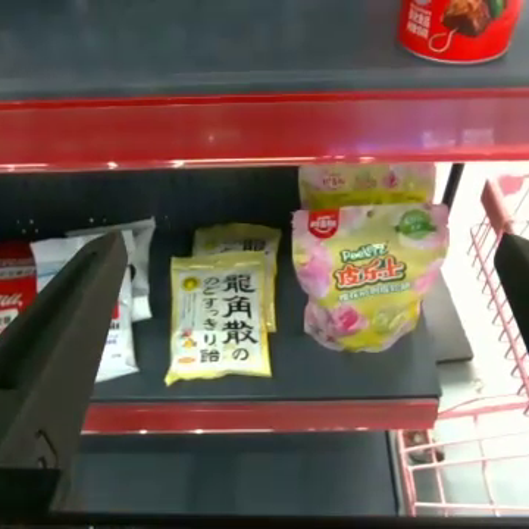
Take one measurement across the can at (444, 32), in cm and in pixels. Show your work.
Actual size ~ 6.1 cm
Edge pixels: (398, 32), (512, 32)
Apparent size = 512 - 398 = 114 px
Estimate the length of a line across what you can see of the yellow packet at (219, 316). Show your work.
Actual size ~ 11.8 cm
Edge pixels: (172, 319), (261, 315)
Apparent size = sqrt((261 - 172)**2 + (319 - 315)**2) = 89 px
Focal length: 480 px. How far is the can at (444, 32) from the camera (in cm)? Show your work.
Distance = focal length * actual size / apparent size = 480 * 6.1 / 114 = 25.7 cm
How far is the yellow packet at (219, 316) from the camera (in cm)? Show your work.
Distance = focal length * actual size / apparent size = 480 * 11.8 / 89 = 63.6 cm
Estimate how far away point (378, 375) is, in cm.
60.2
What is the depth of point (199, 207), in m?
0.74
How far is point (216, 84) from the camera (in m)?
0.27
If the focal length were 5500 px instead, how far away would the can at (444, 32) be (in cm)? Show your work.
Distance = focal length * actual size / apparent size = 5500 * 6.1 / 114 = 294.3 cm
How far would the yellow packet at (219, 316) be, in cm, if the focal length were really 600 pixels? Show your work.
Distance = focal length * actual size / apparent size = 600 * 11.8 / 89 = 79.6 cm
